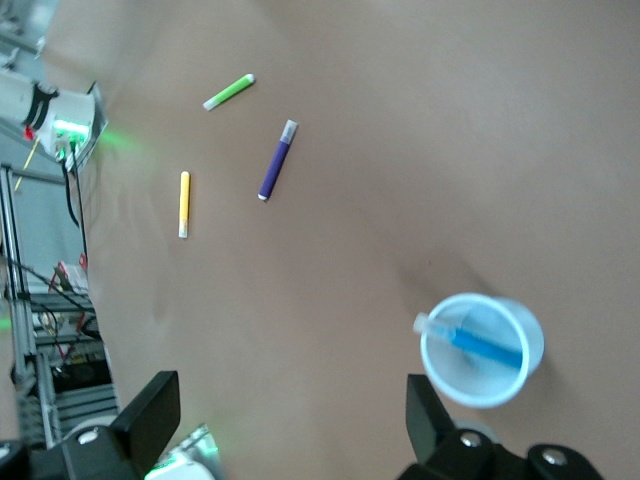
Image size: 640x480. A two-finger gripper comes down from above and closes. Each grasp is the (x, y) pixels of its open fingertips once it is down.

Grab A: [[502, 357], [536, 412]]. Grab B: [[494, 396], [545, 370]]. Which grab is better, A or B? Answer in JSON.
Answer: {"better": "A", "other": "finger_hits_object"}

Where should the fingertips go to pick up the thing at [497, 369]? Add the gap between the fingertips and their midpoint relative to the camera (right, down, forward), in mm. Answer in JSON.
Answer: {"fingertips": [[444, 279], [480, 328]], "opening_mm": 54, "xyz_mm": [127, 56, 352]}

